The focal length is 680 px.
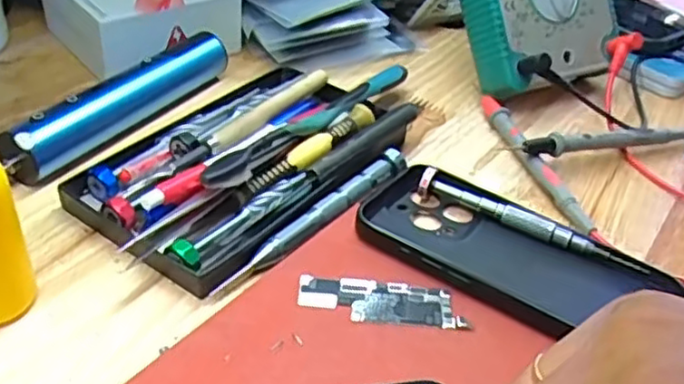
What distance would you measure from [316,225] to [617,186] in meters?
0.186

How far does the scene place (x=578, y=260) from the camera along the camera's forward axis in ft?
1.109

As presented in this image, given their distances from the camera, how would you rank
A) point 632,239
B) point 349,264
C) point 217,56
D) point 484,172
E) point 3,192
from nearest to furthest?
point 3,192, point 349,264, point 632,239, point 484,172, point 217,56

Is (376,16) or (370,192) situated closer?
(370,192)

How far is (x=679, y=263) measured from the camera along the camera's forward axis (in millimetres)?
349

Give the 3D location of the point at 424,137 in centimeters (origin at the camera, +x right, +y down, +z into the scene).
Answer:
(5.0, -3.4, 42.1)

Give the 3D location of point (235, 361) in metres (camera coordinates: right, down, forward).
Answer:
(-0.042, 0.066, 0.267)

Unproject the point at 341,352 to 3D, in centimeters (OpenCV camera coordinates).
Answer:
(0.0, 6.5, 27.6)

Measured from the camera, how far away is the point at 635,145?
1.382ft

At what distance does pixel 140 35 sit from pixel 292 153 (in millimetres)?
142

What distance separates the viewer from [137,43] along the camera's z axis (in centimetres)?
42.8

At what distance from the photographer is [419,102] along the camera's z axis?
1.498ft

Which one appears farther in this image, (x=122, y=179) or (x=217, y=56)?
(x=217, y=56)

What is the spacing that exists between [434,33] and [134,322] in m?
0.352

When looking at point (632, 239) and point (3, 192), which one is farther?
point (632, 239)

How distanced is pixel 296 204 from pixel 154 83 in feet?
0.426

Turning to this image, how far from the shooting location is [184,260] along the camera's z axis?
0.976 feet

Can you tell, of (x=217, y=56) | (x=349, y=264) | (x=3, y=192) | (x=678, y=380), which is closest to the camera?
(x=678, y=380)

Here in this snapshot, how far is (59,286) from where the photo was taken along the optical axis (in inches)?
11.82

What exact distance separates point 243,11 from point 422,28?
5.98 inches

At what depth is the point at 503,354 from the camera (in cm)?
28.0

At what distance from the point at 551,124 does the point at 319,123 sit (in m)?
0.167

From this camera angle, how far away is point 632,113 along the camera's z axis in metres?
0.474
